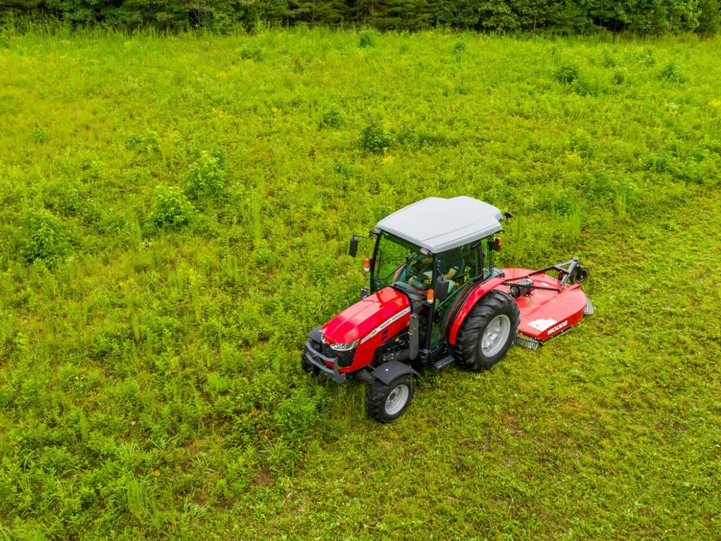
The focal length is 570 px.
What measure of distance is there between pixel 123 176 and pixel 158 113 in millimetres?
3395

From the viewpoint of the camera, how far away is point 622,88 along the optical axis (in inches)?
659

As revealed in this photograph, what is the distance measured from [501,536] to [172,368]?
473cm

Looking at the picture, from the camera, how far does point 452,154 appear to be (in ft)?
45.1

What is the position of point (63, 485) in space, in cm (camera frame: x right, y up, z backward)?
(-326, -236, -628)

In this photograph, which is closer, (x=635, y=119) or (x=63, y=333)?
(x=63, y=333)

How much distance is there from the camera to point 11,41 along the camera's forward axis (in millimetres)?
18938

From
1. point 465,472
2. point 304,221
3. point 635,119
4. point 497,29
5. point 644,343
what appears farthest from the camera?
point 497,29

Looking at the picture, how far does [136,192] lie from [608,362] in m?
9.55

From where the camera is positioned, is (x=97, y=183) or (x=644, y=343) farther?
(x=97, y=183)

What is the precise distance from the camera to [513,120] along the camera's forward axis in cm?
1514

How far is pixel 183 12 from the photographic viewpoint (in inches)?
813

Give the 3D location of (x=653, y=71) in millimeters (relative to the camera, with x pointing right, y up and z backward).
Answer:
(9263, 6285, -17937)

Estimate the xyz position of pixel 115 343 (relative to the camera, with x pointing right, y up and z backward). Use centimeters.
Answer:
(-353, -105, -824)

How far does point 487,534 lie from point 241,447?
9.88ft

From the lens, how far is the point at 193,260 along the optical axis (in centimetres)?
1021

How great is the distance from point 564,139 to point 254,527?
38.6 feet

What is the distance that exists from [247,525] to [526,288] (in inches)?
212

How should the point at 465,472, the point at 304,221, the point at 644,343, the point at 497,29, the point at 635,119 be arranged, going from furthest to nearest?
1. the point at 497,29
2. the point at 635,119
3. the point at 304,221
4. the point at 644,343
5. the point at 465,472

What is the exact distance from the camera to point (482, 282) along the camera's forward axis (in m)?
8.01

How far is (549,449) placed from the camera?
22.4 feet

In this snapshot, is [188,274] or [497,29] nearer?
[188,274]

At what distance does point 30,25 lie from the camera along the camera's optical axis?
64.5ft
